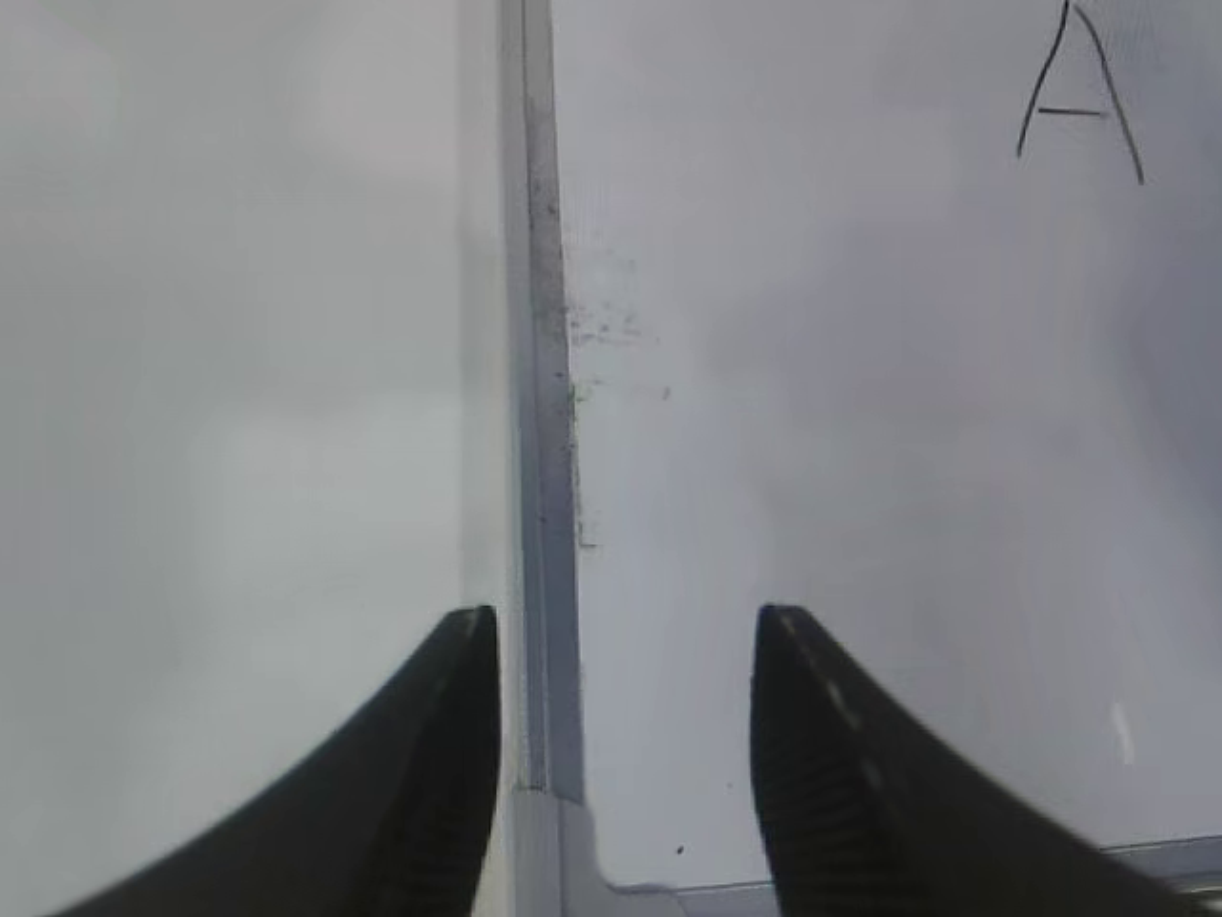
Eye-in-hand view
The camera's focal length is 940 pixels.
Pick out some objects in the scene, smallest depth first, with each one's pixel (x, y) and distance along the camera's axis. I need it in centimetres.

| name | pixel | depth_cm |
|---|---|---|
| whiteboard | [254, 413] | 28.2 |
| whiteboard | [896, 321] | 33.1 |

